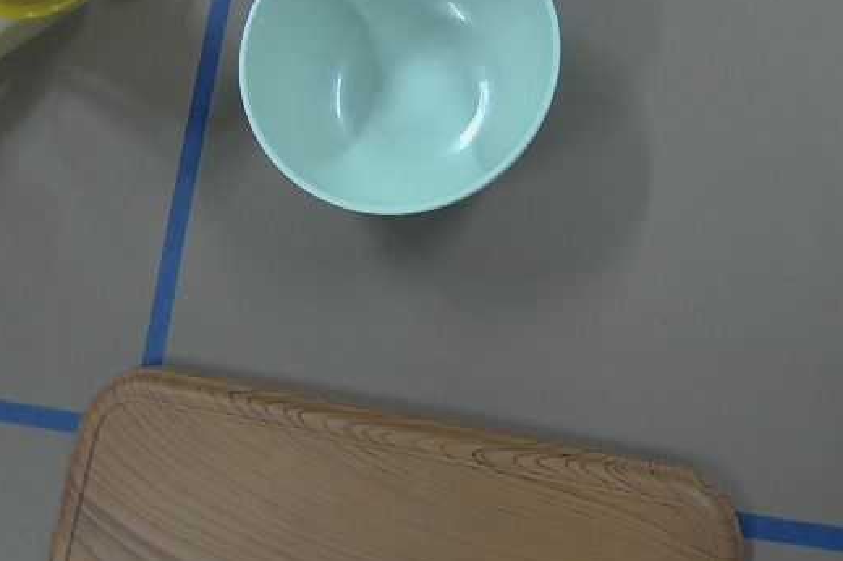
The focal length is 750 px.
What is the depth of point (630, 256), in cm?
34.4
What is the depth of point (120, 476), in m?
0.341
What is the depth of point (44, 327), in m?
0.367
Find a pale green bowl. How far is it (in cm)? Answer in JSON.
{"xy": [402, 47], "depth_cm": 36.1}
